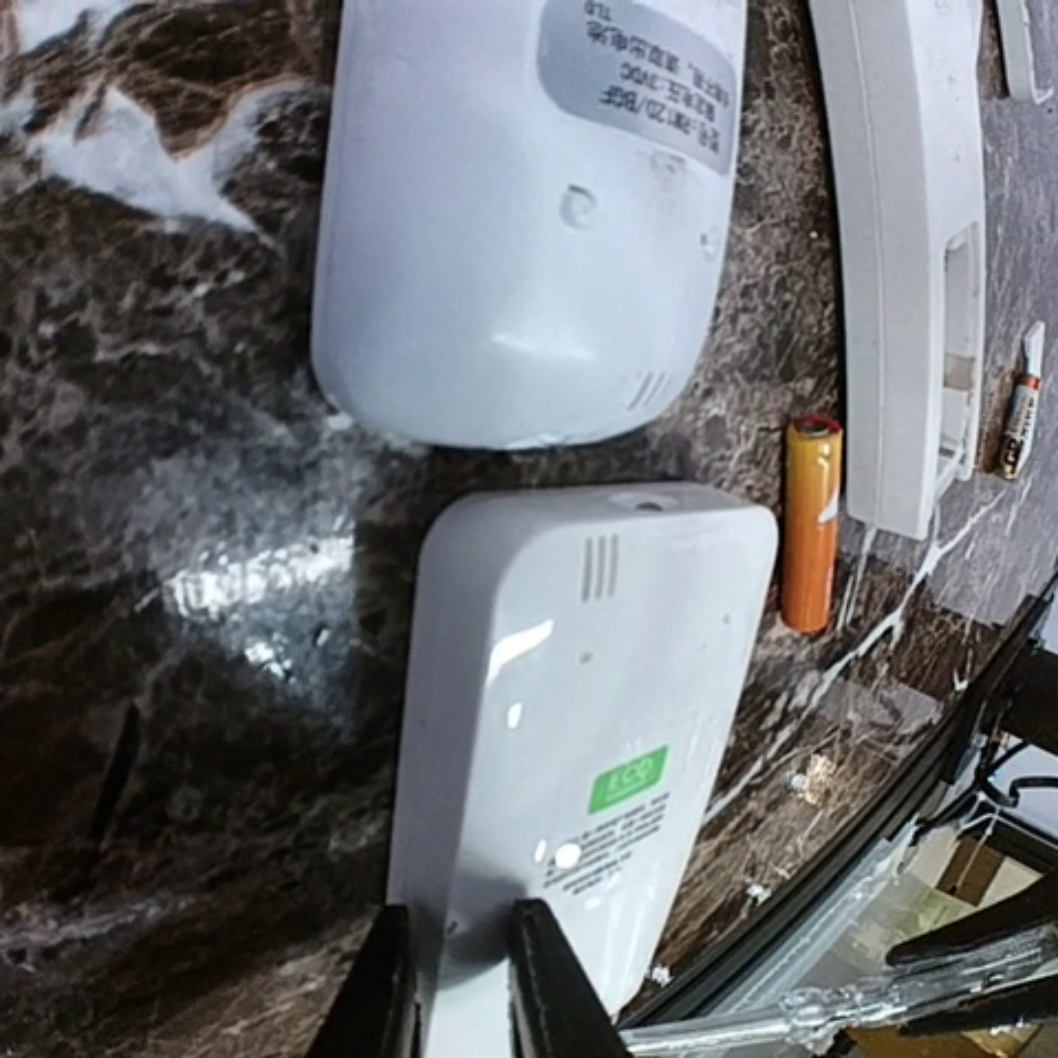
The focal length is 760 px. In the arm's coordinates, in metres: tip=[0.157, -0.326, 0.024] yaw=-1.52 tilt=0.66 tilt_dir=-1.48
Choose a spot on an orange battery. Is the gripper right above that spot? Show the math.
Orange battery: at (812, 439)
Going straight down, the gripper lands at: (409, 877)
Error right in the picture ≈ 0.081 m
Error up in the picture ≈ 0.053 m
Picture right, in the arm's axes = (cos(yaw), sin(yaw)) = (cos(-1.52), sin(-1.52)) = (0.051, -0.999)
Picture up, in the arm's axes = (-sin(yaw), cos(yaw)) = (0.999, 0.051)
Move = error right × picture right + error up × picture up = 0.081 × (0.051, -0.999) + 0.053 × (0.999, 0.051) = (0.057, -0.078) m
Target = tip + move = (0.157, -0.326) + (0.057, -0.078) = (0.214, -0.404) m
Length of the move = √(0.057² + (-0.078)²) = 0.097 m
Lined up (within 0.02 m)? 0.097 ≥ 0.02, so no
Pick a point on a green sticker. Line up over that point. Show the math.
Green sticker: at (635, 776)
Going straight down, the gripper lands at: (409, 877)
Error right in the picture ≈ 0.027 m
Error up in the picture ≈ 0.017 m
Picture right, in the arm's axes = (cos(yaw), sin(yaw)) = (cos(-1.52), sin(-1.52)) = (0.051, -0.999)
Picture up, in the arm's axes = (-sin(yaw), cos(yaw)) = (0.999, 0.051)
Move = error right × picture right + error up × picture up = 0.027 × (0.051, -0.999) + 0.017 × (0.999, 0.051) = (0.018, -0.026) m
Target = tip + move = (0.157, -0.326) + (0.018, -0.026) = (0.175, -0.352) m
Length of the move = √(0.018² + (-0.026)²) = 0.032 m
Lined up before the move (within 0.02 m)? 0.032 ≥ 0.02, so no
